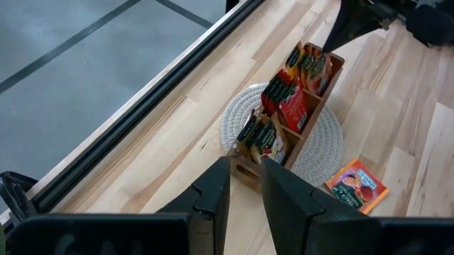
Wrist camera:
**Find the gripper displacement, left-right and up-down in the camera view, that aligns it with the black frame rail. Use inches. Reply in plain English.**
9.3 inches left and 4.8 inches down to line up with the black frame rail.

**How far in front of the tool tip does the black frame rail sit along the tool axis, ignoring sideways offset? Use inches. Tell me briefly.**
Close to 6.2 inches.

